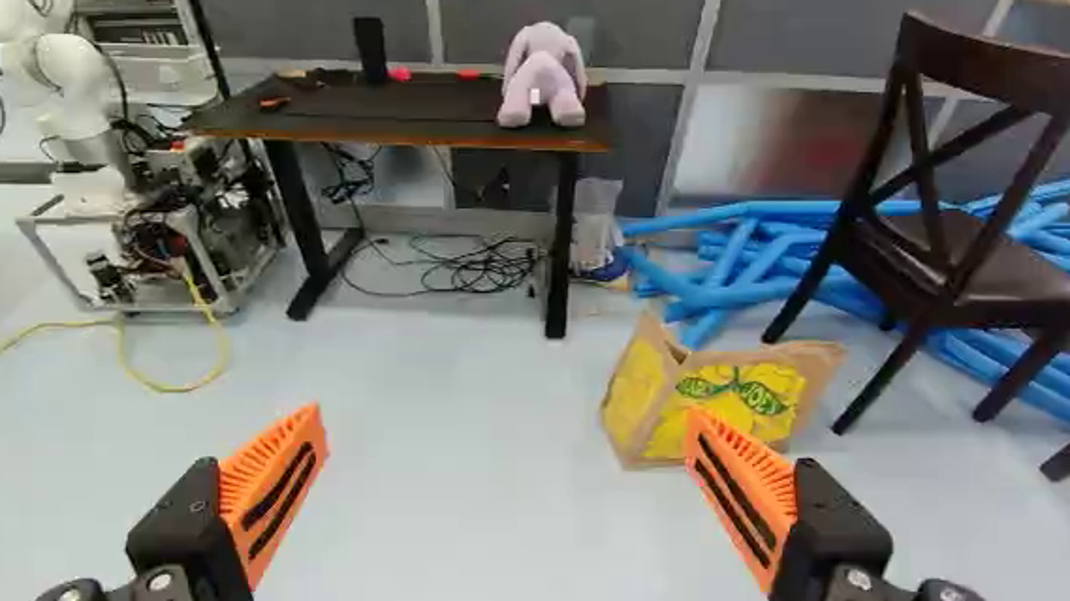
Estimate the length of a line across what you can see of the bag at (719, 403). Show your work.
Physical size ≈ 47.8 cm
Edges: (607, 386), (808, 418)
Size in the image = √((808 − 607)² + (418 − 386)²) = 204 px
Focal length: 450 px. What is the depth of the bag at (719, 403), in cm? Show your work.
Distance from the camera = focal length × physical size ÷ size in the image = 450 × 47.8 ÷ 204 = 105.4 cm
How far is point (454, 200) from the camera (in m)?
1.845
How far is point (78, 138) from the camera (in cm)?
113.3
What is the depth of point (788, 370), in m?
1.021
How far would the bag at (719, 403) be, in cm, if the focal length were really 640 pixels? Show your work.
Distance from the camera = focal length × physical size ÷ size in the image = 640 × 47.8 ÷ 204 = 150.0 cm
